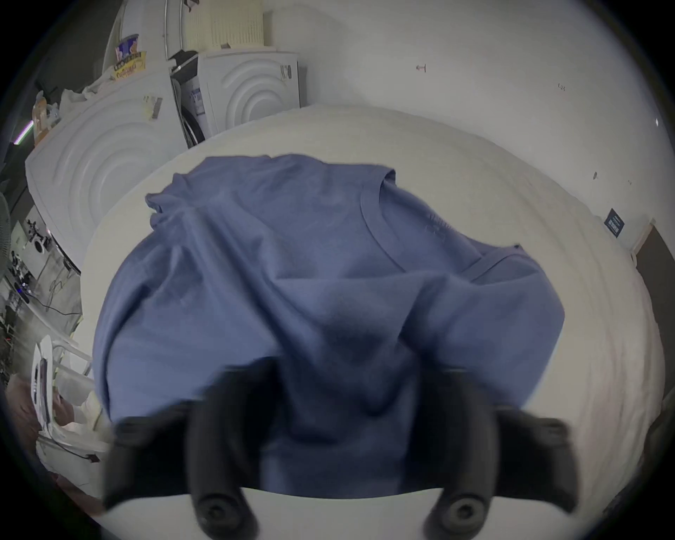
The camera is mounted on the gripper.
How do pixel <403, 140> and pixel <404, 179> compare, which is closer to the camera? That would be pixel <404, 179>.
So how far away from us is pixel <362, 391> in this picture (cm)? 9 cm or so.
From where this photo was taken, how far away is pixel <363, 262> (cm)? It's about 14 cm away.
Judging by depth only, is pixel <479, 290> nearer to the viewer than pixel <326, 169>? Return a boolean. true
Estimate how far from the lens pixel <446, 300> is. Use cm. I'd say 9 cm.
